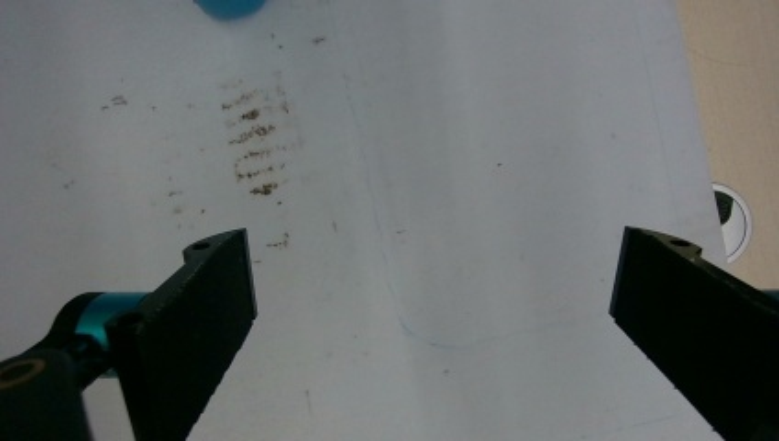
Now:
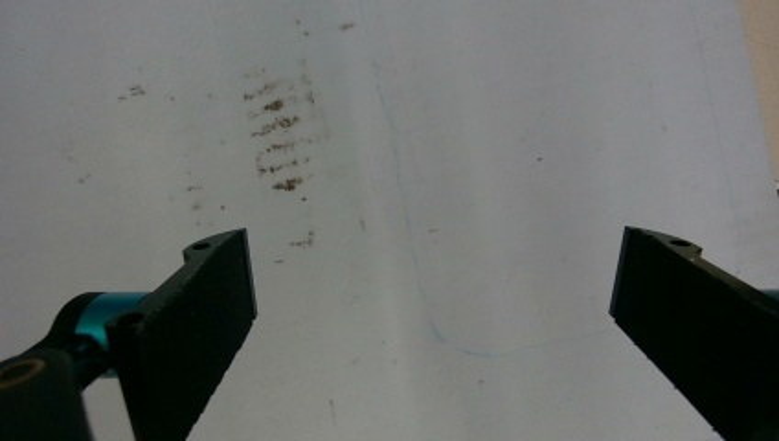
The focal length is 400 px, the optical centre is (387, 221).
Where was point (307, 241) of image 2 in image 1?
[283, 242]
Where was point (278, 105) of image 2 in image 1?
[254, 114]
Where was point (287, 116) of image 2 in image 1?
[263, 125]
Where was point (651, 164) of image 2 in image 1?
[602, 169]
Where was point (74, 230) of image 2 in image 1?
[60, 234]
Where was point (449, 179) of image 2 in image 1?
[415, 183]
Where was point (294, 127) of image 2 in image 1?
[270, 135]
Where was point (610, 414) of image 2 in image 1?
[566, 399]
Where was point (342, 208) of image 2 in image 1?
[316, 211]
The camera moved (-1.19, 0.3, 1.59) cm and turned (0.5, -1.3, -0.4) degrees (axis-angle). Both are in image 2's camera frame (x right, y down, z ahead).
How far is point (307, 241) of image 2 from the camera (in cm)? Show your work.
In image 1: (283, 242)
Lens distortion: small
Corrected for the turn = (283, 242) rotated by (-0.5, 1.3, 0.4) degrees = (292, 245)
Parallax in x = 292 - 307 = -15 px
Pixels from centre = 292 - 387 = -95 px
Depth = (focal length × move right - pixels from centre × move ahead) / parallax = (400 × (-1.19) - (-95) × 1.59) / (-15) = (-476 - (-151.05)) / (-15) = -324.95 / (-15) = 21.7 cm
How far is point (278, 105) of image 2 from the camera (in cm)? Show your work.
In image 1: (254, 114)
Lens distortion: small
Corrected for the turn = (254, 114) rotated by (-0.5, 1.3, 0.4) degrees = (265, 118)
Parallax in x = 265 - 278 = -13 px
Pixels from centre = 265 - 387 = -122 px
Depth = (focal length × move right - pixels from centre × move ahead) / parallax = (400 × (-1.19) - (-122) × 1.59) / (-13) = (-476 - (-193.98)) / (-13) = -282.02 / (-13) = 21.7 cm
